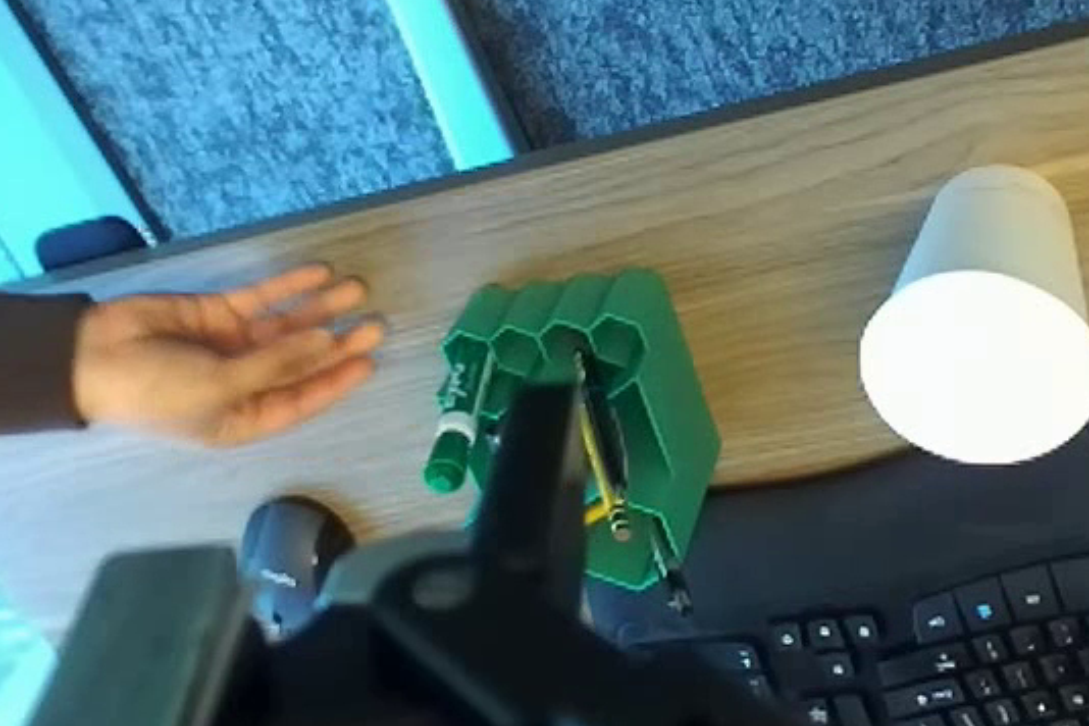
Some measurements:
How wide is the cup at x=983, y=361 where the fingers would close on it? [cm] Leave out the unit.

8.4

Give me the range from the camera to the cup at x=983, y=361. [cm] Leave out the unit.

55.6

